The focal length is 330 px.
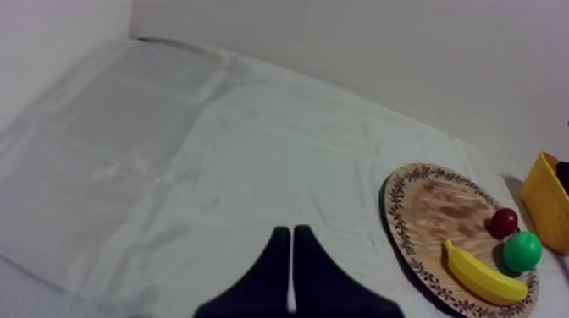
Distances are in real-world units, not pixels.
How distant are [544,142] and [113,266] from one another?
0.917 metres

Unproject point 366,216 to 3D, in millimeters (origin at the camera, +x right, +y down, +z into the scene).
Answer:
(105, 70, 408)

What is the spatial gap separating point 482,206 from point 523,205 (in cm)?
18.1

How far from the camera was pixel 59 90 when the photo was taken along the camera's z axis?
0.438 metres

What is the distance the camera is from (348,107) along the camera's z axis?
61.4 centimetres

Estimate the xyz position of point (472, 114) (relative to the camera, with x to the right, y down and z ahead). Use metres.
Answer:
(0.416, -0.104, 0.632)

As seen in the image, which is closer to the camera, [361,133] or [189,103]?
[189,103]

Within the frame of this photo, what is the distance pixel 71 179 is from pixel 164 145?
13.3 centimetres

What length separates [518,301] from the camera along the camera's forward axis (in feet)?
1.047

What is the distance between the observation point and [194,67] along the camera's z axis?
0.577 metres

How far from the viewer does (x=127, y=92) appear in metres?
0.476

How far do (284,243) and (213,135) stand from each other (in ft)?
1.194

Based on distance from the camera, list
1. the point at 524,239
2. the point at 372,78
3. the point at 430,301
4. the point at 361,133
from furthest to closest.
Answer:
1. the point at 372,78
2. the point at 361,133
3. the point at 524,239
4. the point at 430,301

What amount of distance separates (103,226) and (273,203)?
7.79 inches

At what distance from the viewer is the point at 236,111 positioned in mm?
509

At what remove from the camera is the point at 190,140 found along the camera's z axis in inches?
17.00

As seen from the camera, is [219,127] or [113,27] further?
[113,27]

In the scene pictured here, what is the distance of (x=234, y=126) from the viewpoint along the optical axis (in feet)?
1.569

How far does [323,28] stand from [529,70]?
467 mm

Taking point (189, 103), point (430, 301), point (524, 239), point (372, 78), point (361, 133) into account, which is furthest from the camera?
point (372, 78)

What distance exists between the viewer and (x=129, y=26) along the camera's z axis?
2.053ft

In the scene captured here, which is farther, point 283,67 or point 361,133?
point 283,67

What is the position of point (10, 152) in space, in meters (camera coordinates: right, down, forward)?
(-0.370, -0.012, 0.327)
